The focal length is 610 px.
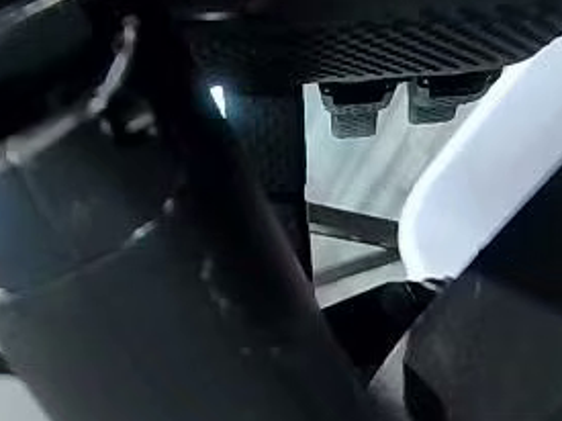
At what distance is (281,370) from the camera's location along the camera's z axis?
0.234ft

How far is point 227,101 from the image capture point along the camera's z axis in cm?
11.3

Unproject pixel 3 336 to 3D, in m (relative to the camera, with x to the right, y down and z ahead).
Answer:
(-0.029, 0.013, 0.064)

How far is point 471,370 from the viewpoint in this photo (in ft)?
0.373

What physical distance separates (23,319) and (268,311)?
0.026 m

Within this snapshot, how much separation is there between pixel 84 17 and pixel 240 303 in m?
0.031

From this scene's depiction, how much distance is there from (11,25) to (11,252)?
0.065 ft

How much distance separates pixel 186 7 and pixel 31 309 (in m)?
0.033

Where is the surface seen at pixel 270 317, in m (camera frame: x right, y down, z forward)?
(-0.001, 0.012, 0.070)

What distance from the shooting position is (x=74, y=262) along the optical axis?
59 millimetres

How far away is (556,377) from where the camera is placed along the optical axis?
111 mm

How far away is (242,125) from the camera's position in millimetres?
117

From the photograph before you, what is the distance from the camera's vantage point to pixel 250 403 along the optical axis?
0.230 feet

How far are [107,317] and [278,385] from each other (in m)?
0.022

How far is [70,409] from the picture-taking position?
0.219 ft

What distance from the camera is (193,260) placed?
63mm

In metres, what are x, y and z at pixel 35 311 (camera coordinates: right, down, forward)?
(-0.025, 0.010, 0.061)
